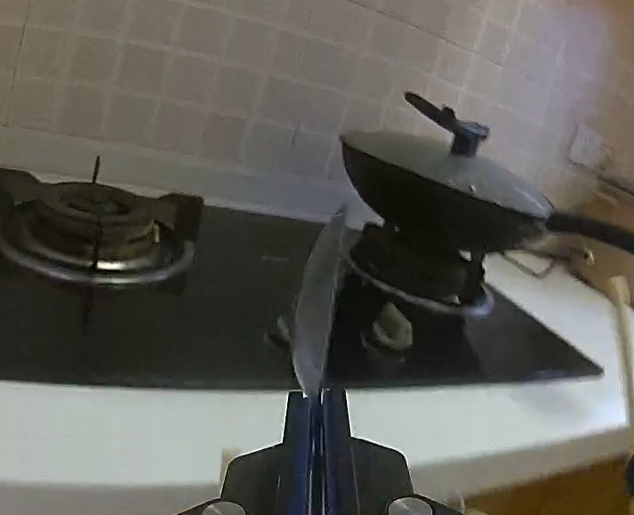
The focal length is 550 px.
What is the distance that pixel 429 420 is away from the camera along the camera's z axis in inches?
16.64

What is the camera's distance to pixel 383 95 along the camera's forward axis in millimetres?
911

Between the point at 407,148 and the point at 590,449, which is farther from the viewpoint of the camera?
the point at 407,148

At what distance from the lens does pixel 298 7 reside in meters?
0.786

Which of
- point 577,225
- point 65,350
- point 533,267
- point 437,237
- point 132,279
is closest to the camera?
point 65,350

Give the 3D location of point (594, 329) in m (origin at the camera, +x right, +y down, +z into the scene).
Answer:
(0.443, 0.113, 0.790)

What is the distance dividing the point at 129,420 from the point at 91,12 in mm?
600

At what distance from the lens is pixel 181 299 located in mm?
487

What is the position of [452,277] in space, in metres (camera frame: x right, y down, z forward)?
(0.174, 0.025, 0.690)

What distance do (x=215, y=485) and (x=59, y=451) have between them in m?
0.093

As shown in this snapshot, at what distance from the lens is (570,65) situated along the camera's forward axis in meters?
1.049

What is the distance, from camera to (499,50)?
3.156 feet

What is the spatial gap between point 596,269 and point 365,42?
0.672 m

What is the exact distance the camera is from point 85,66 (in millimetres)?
697

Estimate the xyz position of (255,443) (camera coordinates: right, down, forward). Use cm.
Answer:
(-4.0, 11.9, 33.7)

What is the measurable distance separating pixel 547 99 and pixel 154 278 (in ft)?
3.051

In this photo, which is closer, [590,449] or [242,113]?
[590,449]

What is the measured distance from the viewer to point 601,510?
67.9 cm

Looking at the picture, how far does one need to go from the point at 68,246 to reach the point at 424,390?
35.2 cm

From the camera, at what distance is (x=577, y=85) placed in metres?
1.082

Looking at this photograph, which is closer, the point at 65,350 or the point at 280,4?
the point at 65,350

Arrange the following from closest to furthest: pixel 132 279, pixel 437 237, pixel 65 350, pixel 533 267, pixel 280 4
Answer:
pixel 65 350 → pixel 132 279 → pixel 437 237 → pixel 280 4 → pixel 533 267

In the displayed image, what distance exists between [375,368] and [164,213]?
0.275 metres
